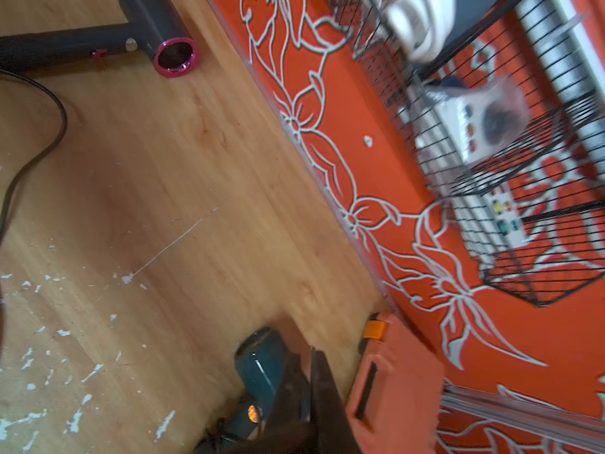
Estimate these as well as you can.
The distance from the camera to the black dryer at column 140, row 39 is 0.38 m.
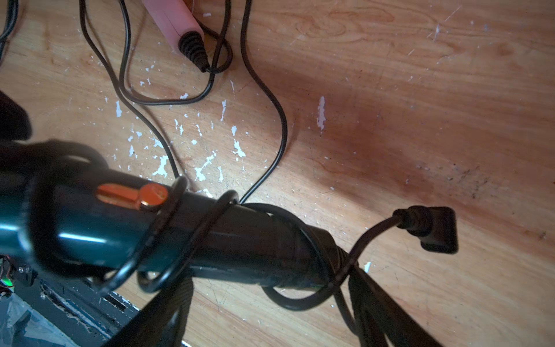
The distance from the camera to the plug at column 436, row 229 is 0.10 m.
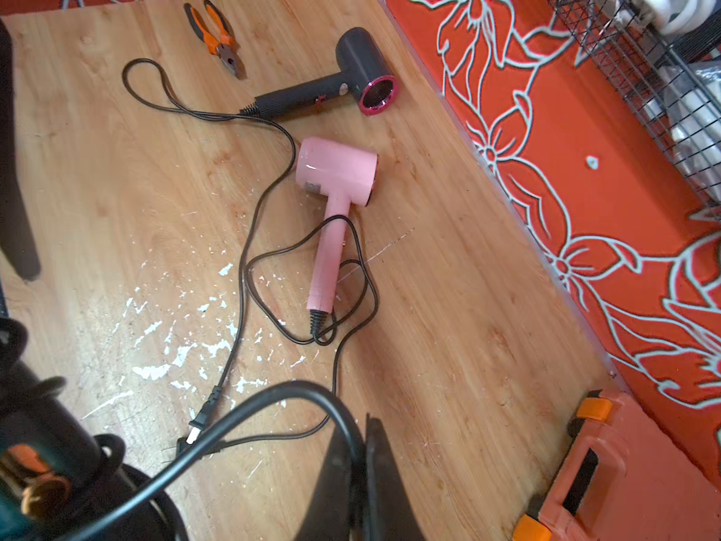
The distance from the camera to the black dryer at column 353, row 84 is 0.50 m.
